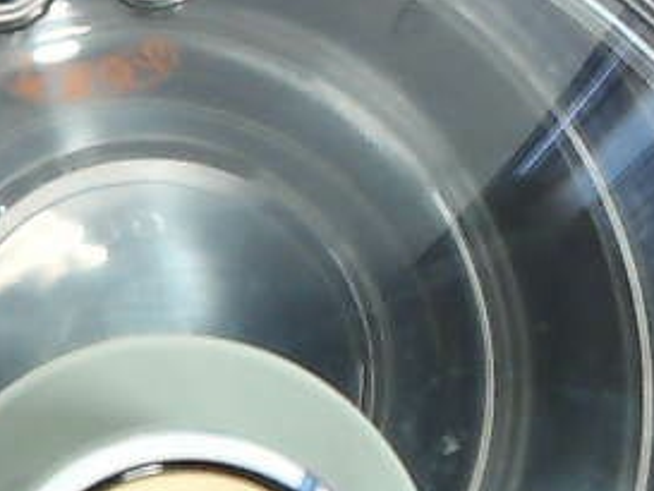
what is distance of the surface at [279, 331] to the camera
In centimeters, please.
31.5 centimeters
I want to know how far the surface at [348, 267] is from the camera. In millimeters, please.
311 millimeters
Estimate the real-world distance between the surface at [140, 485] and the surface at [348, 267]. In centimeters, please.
19.6 centimeters
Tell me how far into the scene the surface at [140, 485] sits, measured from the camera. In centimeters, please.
11.8 centimeters
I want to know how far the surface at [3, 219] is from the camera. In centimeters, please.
29.0 centimeters
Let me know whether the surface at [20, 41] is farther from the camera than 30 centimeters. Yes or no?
no
